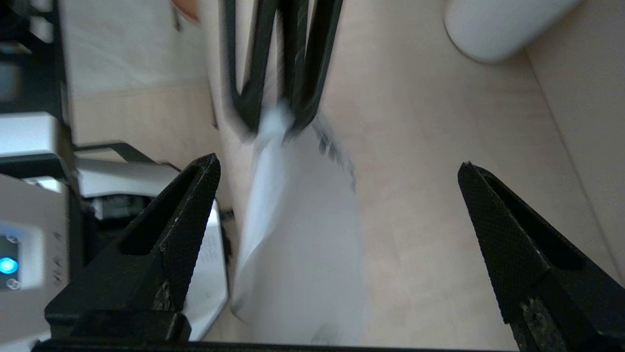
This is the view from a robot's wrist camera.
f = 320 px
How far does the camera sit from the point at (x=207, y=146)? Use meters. The point at (x=207, y=146) is at a depth of 1.118 m.
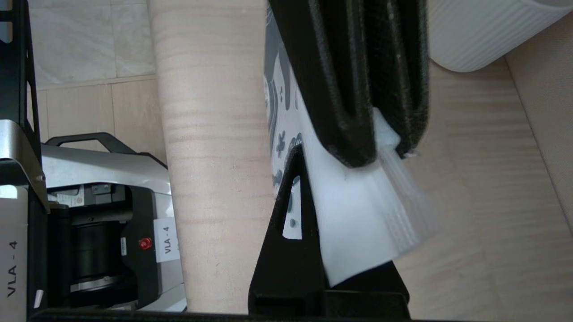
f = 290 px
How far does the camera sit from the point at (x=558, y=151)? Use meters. The point at (x=558, y=151) is at a depth of 0.276 m.
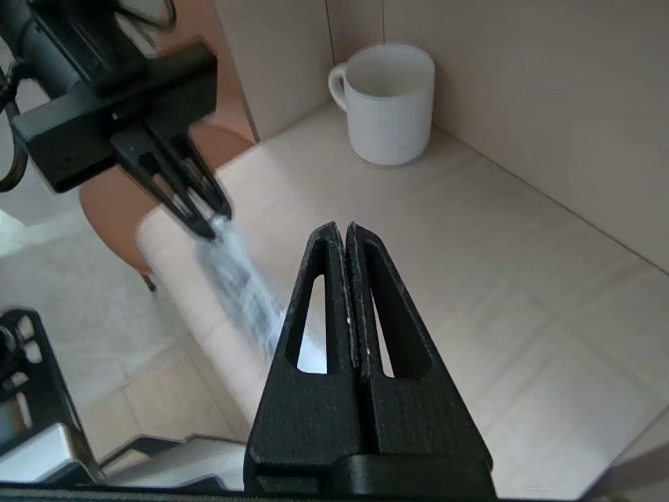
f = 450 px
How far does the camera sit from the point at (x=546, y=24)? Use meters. The point at (x=546, y=24) is at a depth of 0.358 m.
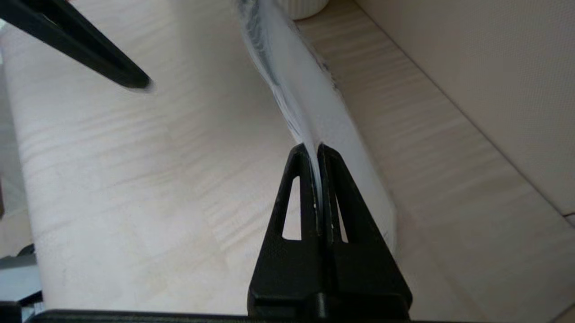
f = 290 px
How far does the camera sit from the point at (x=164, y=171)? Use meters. The point at (x=164, y=171) is at a depth of 0.222 m.
